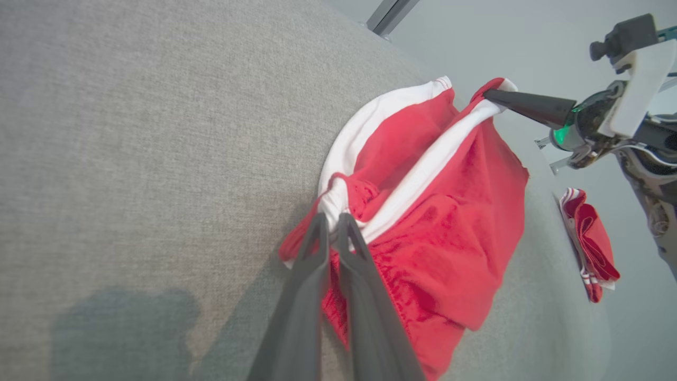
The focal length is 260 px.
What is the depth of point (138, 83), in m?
0.12
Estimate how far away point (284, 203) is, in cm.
13.6
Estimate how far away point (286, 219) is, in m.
0.13
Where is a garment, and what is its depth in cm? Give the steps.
Location: (600, 275)
Endpoints: (573, 188), (604, 288)
Apparent size = √((604 − 573)² + (288 − 188)²) = 105 px
Actual size ≈ 15.7 cm
Distance from the camera = focal length × actual size ÷ apparent size = 260 × 15.7 ÷ 105 = 38.9 cm
